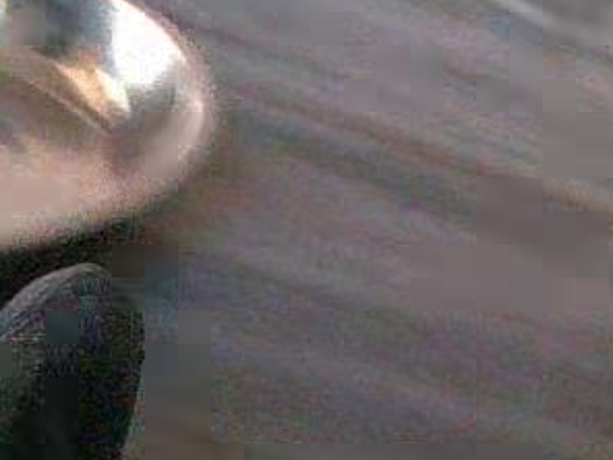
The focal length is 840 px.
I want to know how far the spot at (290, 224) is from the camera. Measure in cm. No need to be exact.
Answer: 20
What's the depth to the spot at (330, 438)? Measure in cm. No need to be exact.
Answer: 15
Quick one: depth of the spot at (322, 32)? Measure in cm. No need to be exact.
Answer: 30
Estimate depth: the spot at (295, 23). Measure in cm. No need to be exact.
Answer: 30
